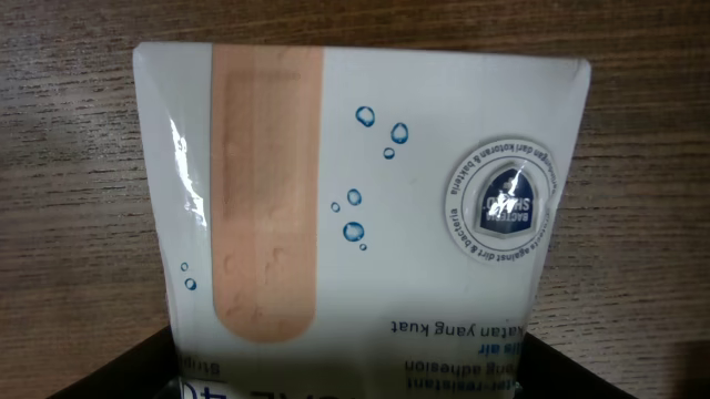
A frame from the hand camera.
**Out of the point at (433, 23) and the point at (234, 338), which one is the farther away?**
the point at (433, 23)

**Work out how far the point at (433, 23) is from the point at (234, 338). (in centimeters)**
9.2 centimetres

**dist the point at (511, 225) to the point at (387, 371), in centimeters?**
3.7 centimetres

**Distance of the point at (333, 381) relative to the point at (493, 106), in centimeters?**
6.1 centimetres

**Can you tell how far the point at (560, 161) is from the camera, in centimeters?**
6.7 centimetres

